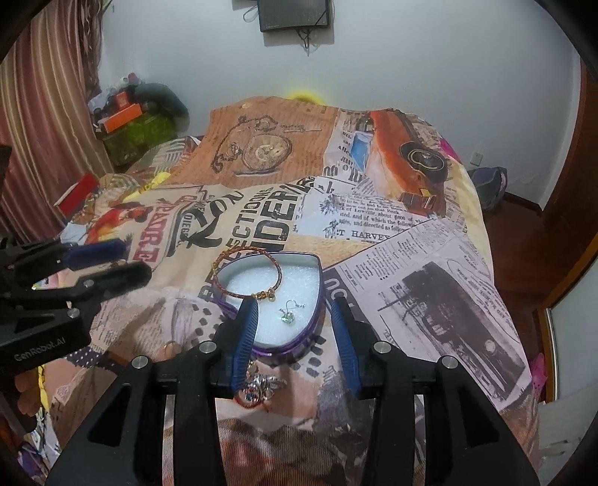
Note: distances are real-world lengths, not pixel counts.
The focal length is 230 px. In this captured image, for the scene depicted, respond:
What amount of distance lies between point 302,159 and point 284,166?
0.045 meters

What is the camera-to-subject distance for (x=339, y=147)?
0.518 metres

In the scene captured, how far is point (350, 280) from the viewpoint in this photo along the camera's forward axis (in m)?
0.229

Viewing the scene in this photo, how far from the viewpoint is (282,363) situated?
0.567 ft

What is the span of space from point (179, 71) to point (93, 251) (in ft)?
5.767

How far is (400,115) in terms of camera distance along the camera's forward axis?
0.607m

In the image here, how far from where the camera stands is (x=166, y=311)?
0.660ft

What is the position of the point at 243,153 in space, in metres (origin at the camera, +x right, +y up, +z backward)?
(-0.124, 0.243, -0.556)

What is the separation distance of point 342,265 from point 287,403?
0.150 meters

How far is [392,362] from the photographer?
0.067 metres

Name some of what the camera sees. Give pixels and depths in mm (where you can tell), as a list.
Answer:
- red-and-gold cord bracelet [250,274]
- small silver earring [289,312]: 184 mm
- purple heart-shaped tin [310,332]: 167 mm

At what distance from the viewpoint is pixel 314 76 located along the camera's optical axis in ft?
3.575

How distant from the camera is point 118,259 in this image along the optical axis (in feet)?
0.499

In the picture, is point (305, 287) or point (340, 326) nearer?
point (340, 326)

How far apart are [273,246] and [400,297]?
0.151 meters

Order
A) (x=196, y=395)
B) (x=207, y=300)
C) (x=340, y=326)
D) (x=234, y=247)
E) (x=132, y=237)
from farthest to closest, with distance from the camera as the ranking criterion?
(x=132, y=237), (x=234, y=247), (x=207, y=300), (x=340, y=326), (x=196, y=395)

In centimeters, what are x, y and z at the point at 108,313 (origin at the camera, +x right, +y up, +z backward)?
(-22.2, -8.1, -20.7)

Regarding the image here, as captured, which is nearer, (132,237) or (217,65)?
(132,237)
